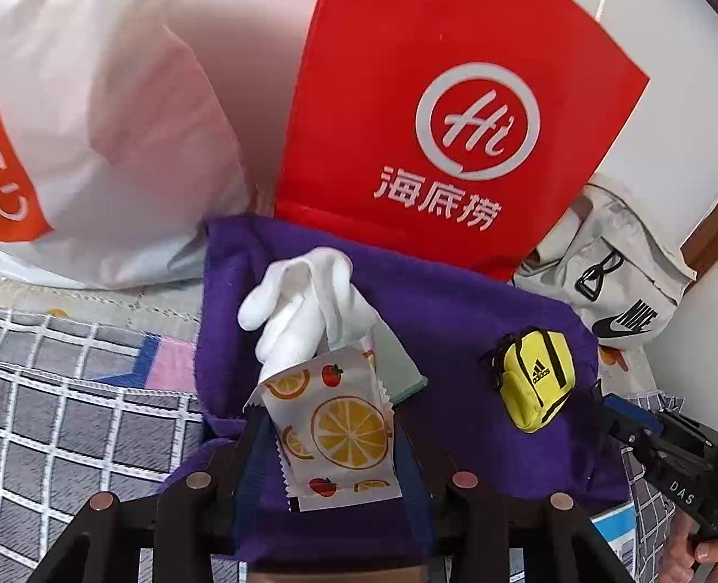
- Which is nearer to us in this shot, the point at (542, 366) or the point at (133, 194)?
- The point at (133, 194).
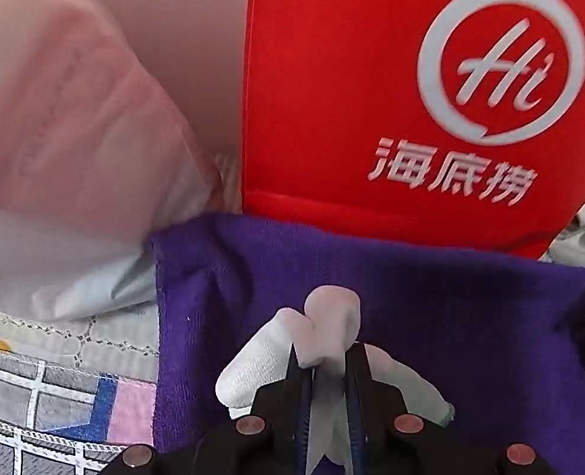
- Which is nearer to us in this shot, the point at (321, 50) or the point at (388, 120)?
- The point at (321, 50).
